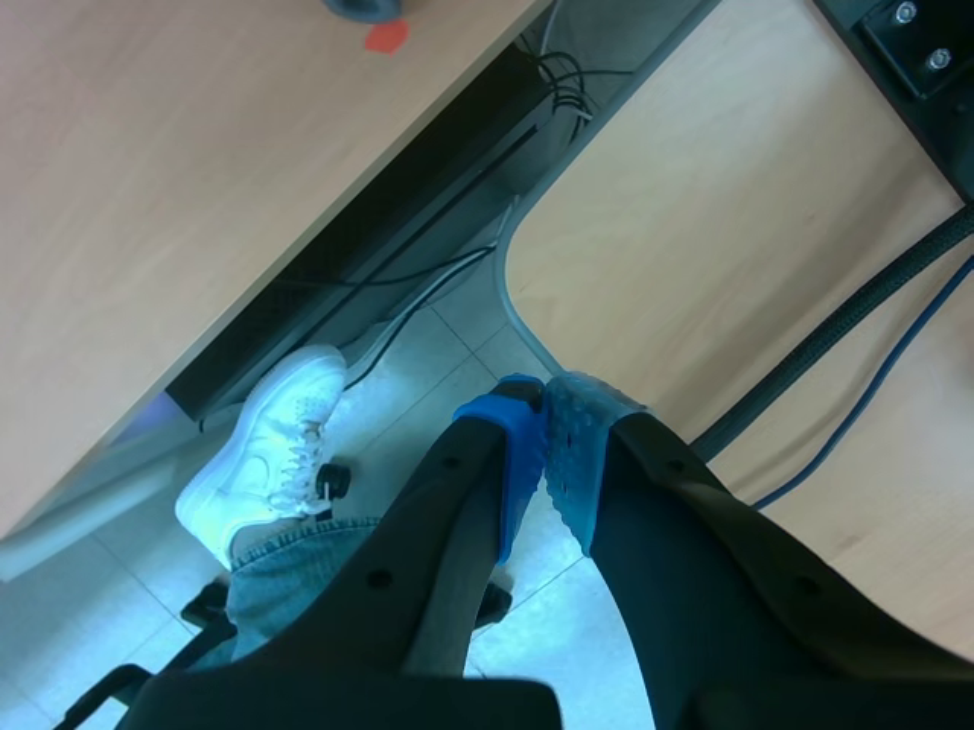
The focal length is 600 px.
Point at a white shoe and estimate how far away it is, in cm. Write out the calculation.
Position in the image: (259, 479)
Opposite edges: (216, 556), (345, 371)
Span in pixels = sqrt((345 - 216)**2 + (556 - 371)**2) = 226 px
Physical span ~ 24.9 cm
Depth = focal length * physical span / span in pixels = 600 * 24.9 / 226 = 66.1 cm
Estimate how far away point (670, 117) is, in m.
0.347
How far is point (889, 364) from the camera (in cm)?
36.2
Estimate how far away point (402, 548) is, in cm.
7.3
